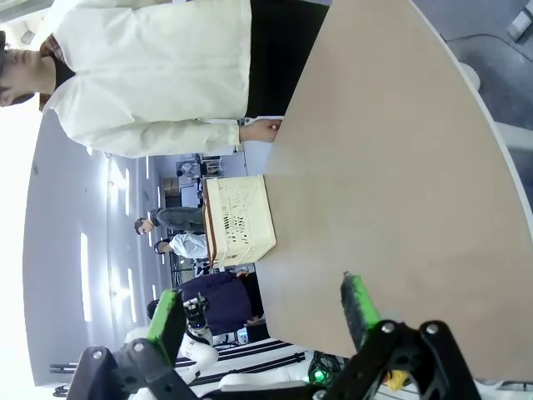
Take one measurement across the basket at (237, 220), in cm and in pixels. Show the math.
Actual size ≈ 21.1 cm
Edge pixels: (205, 224), (269, 215)
Size in the image = √((269 - 205)² + (224 - 215)²) = 65 px
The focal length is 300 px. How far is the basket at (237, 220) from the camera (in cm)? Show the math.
Depth = focal length · actual size / size in the image = 300 · 21.1 / 65 = 97.4 cm
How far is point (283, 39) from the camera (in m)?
0.741
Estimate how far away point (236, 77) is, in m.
0.775
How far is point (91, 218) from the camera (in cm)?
333.7
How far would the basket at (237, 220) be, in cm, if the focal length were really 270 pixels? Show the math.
Depth = focal length · actual size / size in the image = 270 · 21.1 / 65 = 87.6 cm
